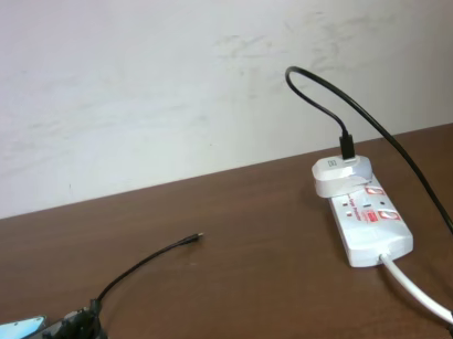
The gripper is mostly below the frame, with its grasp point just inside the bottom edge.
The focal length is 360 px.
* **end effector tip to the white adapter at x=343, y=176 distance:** 33.7 centimeters.
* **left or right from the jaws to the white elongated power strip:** Right.
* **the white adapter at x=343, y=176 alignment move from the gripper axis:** 7.4 centimeters right, then 7.9 centimeters down.
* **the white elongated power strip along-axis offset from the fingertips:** 23.7 centimeters.
